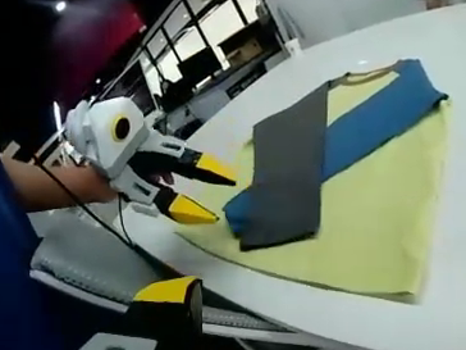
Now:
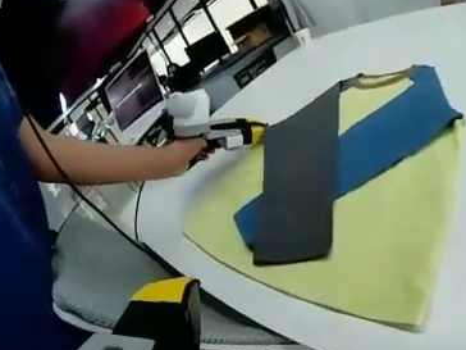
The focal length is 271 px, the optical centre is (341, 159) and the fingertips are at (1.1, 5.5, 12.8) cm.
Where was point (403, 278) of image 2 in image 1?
[394, 248]
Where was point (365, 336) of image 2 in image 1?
[357, 312]
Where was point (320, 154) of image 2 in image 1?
[308, 144]
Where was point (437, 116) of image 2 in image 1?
[422, 99]
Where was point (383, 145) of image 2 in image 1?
[370, 129]
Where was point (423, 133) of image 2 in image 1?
[409, 115]
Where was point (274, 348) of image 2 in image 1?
[261, 334]
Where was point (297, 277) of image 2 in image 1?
[284, 258]
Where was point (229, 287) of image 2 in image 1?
[217, 275]
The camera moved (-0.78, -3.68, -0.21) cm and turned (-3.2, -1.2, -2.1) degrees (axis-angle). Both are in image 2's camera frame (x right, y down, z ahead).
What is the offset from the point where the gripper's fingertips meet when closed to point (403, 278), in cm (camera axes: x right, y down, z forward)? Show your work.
Match in image 1: (394, 248)
Lens distortion: too large to triangulate
Depth by eye ≈ 19.4 cm
Right of the camera ≈ 4.9 cm
Down from the camera ≈ 9.3 cm
Offset = (right, down, depth) − fingertips = (4.9, 9.3, 19.4) − (1.1, 5.5, 12.8) = (3.8, 3.8, 6.6) cm
Between the fingers? no
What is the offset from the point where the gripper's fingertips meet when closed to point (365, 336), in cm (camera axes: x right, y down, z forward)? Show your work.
Match in image 1: (357, 312)
Lens distortion: too large to triangulate
Depth by eye ≈ 16.7 cm
Right of the camera ≈ 1.8 cm
Down from the camera ≈ 12.9 cm
Offset = (right, down, depth) − fingertips = (1.8, 12.9, 16.7) − (1.1, 5.5, 12.8) = (0.7, 7.4, 3.9) cm
Between the fingers? no
